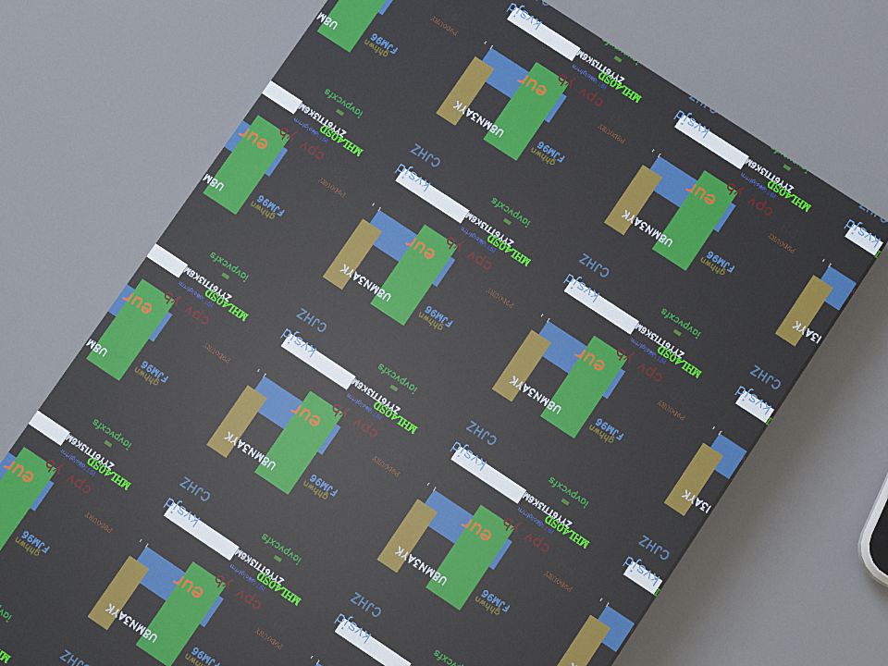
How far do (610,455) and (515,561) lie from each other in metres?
0.038

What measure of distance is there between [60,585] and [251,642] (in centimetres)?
5.3

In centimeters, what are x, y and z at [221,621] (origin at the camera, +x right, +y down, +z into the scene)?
(-5.9, 7.7, 62.4)

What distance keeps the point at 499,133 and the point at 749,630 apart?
15.3cm

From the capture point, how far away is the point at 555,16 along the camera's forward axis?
0.653 meters

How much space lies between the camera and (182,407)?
2.081ft

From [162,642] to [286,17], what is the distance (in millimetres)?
182

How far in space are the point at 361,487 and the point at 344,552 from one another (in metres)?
0.018

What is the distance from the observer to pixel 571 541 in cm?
62.8

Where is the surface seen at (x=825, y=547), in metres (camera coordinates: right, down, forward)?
(0.105, 0.059, 0.646)

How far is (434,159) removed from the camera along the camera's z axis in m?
0.646

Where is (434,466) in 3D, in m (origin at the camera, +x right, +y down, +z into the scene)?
(-0.003, 0.036, 0.631)

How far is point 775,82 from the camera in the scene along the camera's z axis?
0.669 m

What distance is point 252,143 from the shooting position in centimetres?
64.7

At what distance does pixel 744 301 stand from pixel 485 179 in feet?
0.257

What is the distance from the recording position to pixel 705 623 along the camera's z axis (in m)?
0.642

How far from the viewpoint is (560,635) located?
24.56 inches

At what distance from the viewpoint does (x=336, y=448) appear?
0.632 metres
